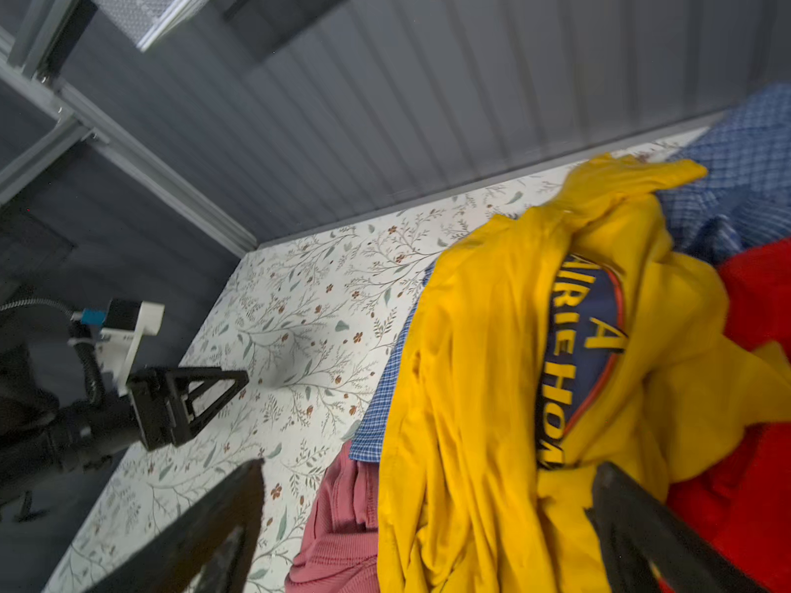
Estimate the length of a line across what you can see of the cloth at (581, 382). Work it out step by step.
True size ≈ 25.7 cm
Opposite edges: (380, 501), (726, 298)
Size in the image = sqrt((726 - 380)^2 + (501 - 298)^2) = 401 px
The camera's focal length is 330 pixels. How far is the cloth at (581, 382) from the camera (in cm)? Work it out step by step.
Depth = focal length * true size / size in the image = 330 * 25.7 / 401 = 21.1 cm
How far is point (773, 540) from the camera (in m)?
0.144
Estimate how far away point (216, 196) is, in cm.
78.2
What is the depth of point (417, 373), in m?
0.277
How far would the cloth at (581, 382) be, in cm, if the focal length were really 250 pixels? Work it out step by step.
Depth = focal length * true size / size in the image = 250 * 25.7 / 401 = 16.0 cm
